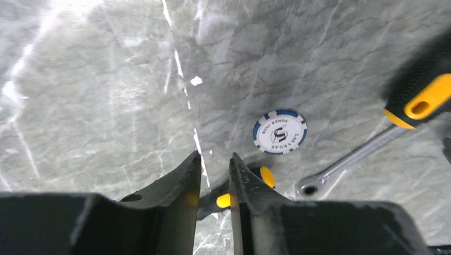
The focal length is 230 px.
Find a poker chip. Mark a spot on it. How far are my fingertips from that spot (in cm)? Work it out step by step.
Where the fingertips would meet: pixel (215, 155), depth ≈ 14.9 cm
Poker chip: pixel (279, 133), depth ≈ 17.1 cm
Ahead = object depth - fingertip depth = 17.1 - 14.9 = 2.2 cm
Right of the fingertips ≈ 4.7 cm
Down from the fingertips ≈ -1.4 cm
Distance = √(ahead² + right² + down²) = √(2.2² + 4.7² + (-1.4)²) = 5.4 cm
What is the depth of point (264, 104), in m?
0.159
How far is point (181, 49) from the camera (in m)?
0.135
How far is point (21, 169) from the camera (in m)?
0.189
